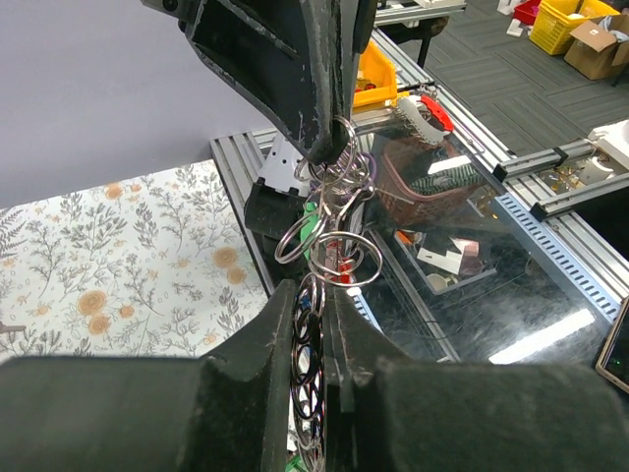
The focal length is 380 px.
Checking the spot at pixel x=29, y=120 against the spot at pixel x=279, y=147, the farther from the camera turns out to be the spot at pixel x=29, y=120.
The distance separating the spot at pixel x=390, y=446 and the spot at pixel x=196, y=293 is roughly 574 mm.
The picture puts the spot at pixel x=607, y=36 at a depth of 2571 mm.
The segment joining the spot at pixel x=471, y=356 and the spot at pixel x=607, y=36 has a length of 3100 mm.
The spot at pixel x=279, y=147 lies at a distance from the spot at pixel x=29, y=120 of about 445 mm.
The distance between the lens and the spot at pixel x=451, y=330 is 561 mm.
